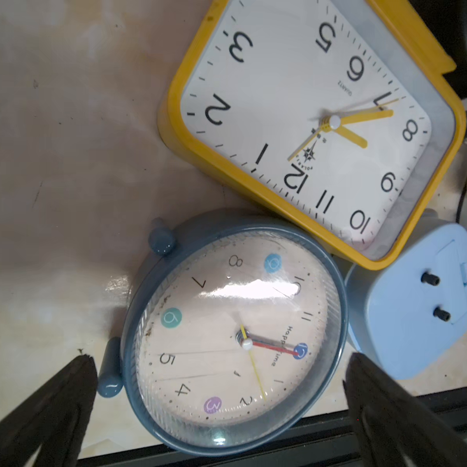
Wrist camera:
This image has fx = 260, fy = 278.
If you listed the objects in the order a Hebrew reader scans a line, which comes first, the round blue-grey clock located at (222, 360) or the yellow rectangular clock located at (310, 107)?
the yellow rectangular clock

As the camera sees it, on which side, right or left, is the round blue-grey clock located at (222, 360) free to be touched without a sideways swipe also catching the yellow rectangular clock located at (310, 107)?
left

